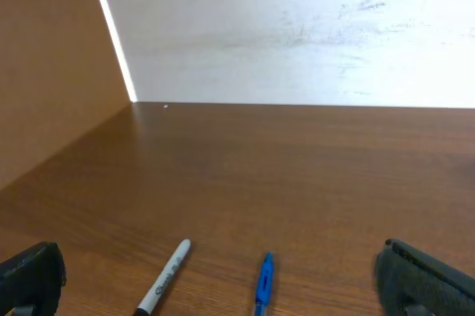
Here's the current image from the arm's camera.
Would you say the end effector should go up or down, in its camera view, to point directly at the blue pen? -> Down
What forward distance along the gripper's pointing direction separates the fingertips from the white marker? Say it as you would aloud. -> Eleven centimetres
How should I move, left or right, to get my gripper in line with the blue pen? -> Right
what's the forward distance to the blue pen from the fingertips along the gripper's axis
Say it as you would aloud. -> Twelve centimetres
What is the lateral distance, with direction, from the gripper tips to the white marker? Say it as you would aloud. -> Left by seven centimetres
